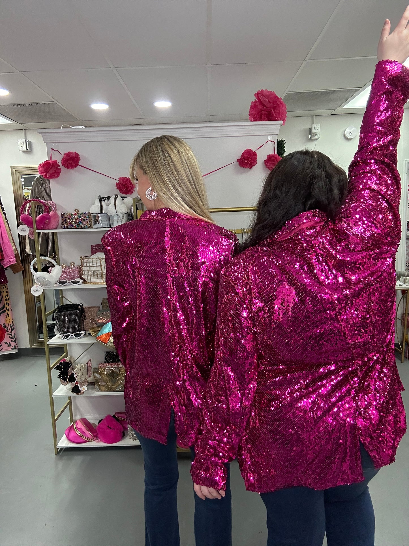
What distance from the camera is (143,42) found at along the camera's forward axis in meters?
2.19

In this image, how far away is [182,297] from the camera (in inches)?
44.1

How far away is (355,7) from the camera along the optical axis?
1926 millimetres

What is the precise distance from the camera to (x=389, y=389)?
31.9 inches

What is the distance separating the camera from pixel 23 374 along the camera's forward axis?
376cm

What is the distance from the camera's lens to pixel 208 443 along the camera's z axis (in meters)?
0.81

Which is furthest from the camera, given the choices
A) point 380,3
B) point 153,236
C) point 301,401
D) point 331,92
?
point 331,92

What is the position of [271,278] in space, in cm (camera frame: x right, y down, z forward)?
(15, 1, 75)

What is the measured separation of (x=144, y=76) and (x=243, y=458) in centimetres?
276

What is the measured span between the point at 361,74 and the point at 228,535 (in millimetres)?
3273

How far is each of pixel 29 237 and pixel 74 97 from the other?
1.67 m

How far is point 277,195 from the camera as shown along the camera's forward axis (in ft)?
2.71

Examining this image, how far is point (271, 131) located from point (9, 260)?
125 inches

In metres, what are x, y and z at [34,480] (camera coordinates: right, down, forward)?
(-1.06, 1.30, 2.13)

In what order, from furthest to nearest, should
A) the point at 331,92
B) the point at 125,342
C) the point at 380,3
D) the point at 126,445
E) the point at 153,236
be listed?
1. the point at 331,92
2. the point at 126,445
3. the point at 380,3
4. the point at 125,342
5. the point at 153,236

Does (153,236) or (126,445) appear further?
(126,445)

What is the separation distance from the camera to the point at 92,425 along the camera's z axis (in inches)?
97.7

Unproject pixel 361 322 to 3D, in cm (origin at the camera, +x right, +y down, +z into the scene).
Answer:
(34, 11, 74)

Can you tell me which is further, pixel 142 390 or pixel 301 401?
pixel 142 390

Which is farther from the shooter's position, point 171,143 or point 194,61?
point 194,61

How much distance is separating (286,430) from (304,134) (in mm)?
3978

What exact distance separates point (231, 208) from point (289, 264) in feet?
4.85

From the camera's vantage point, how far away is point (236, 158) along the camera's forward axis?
2.42 m
